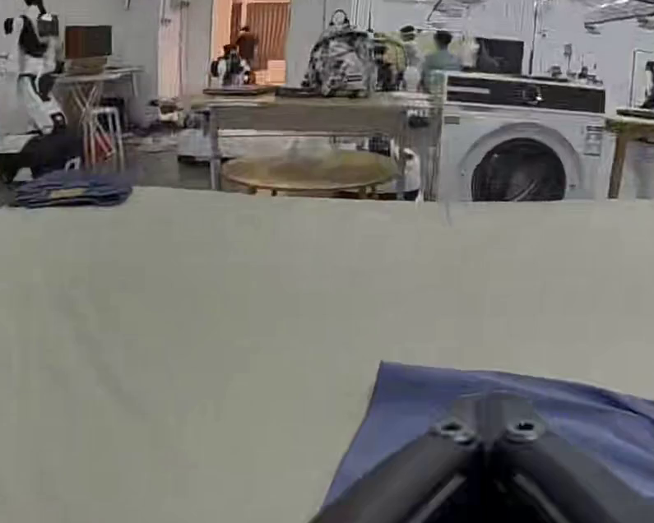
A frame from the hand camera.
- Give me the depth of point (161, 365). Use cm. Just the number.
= 50.0
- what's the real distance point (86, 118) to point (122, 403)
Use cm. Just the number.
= 413.9
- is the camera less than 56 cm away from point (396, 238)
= nope
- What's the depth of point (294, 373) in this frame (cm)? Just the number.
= 49.4
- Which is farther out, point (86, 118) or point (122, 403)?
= point (86, 118)
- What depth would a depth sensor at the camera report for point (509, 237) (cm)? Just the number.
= 83.6
